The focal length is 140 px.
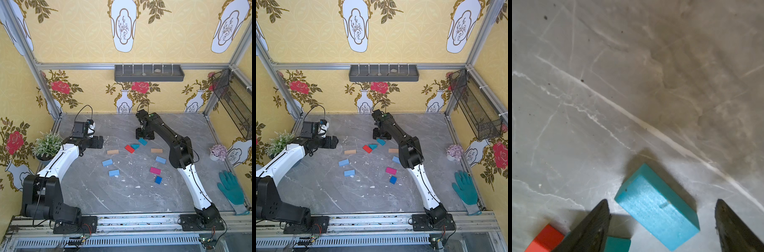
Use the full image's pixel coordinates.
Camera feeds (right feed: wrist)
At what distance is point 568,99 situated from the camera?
0.11 metres

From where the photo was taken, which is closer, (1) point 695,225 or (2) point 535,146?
(1) point 695,225

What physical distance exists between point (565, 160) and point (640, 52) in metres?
0.10

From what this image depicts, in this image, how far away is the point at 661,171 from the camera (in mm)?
110

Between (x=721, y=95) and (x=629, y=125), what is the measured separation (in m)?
0.07

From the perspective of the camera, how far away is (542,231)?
138 mm

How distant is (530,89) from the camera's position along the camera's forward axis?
117 millimetres

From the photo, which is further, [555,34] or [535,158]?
[535,158]

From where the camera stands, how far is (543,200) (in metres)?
0.14

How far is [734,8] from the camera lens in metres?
0.08

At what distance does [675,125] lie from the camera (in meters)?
0.10

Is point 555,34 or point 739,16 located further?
point 555,34

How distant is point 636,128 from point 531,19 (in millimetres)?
97

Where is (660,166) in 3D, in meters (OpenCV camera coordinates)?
(0.018, 0.029, 0.109)

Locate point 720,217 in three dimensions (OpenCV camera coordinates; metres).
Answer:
(0.049, 0.051, 0.078)

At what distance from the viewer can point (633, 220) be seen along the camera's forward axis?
12.3 centimetres

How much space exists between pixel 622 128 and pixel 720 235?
3.57 inches
